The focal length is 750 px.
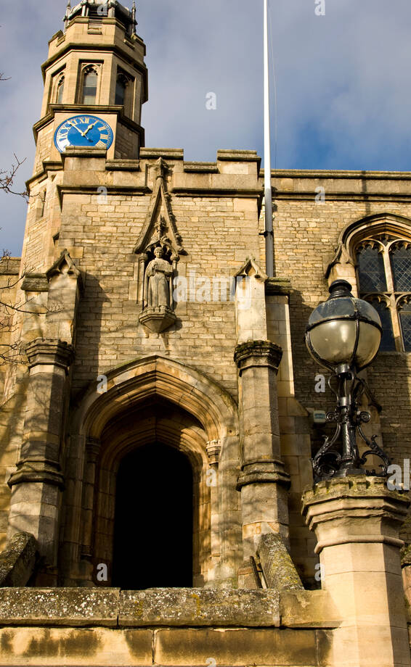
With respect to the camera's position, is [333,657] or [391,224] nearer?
[333,657]

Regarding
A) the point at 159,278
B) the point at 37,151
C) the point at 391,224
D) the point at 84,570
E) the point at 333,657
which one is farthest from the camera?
the point at 37,151

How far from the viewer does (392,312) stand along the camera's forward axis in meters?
16.8

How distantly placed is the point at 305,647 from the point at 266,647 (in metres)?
0.30

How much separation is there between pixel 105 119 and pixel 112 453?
39.7 ft

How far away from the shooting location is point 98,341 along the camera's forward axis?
12.5 meters

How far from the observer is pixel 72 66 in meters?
22.6

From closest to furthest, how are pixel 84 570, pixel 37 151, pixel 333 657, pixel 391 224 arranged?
pixel 333 657 < pixel 84 570 < pixel 391 224 < pixel 37 151

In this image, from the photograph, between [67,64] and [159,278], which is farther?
[67,64]

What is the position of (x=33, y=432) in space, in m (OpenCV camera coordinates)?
(-2.48, 1.43, 10.92)

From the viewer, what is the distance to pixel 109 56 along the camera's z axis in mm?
22828

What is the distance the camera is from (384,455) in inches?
235

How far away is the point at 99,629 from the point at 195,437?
6880 mm

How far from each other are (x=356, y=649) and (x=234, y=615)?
1.01 meters

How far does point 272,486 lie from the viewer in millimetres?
10669

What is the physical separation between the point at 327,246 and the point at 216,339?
18.3ft

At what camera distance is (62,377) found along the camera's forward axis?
11.4 m

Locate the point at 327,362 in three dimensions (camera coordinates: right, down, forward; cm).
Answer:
(100, 24, 622)

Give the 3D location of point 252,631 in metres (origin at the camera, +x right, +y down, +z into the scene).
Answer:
(0.37, 2.36, 6.01)

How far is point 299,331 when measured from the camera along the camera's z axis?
15.8m

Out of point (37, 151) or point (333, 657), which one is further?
point (37, 151)

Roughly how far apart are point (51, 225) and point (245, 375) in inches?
349

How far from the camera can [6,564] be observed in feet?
28.9
